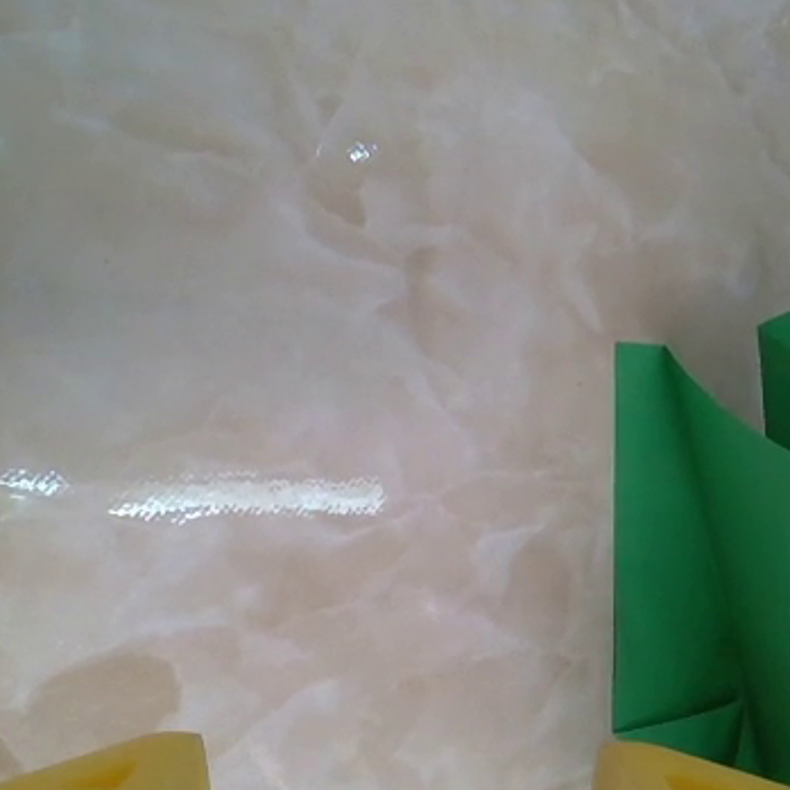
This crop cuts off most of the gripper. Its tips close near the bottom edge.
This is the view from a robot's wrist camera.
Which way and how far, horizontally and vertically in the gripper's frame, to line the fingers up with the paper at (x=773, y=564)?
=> You'd move 9.0 centimeters to the right and 4.6 centimeters down.
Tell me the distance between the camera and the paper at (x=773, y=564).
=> I'd say 21.4 centimeters.
